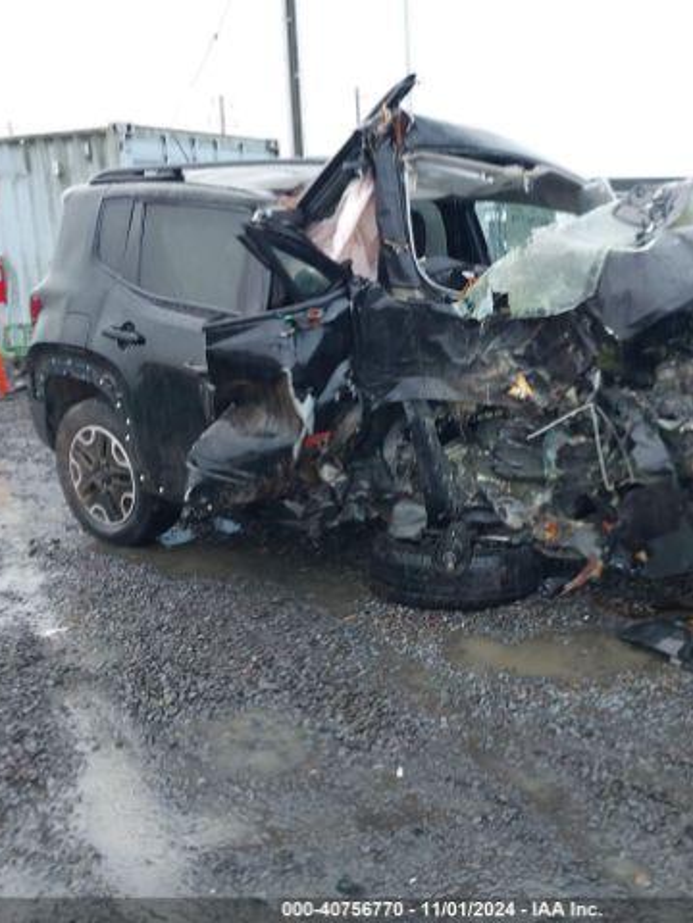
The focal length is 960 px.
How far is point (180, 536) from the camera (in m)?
5.613
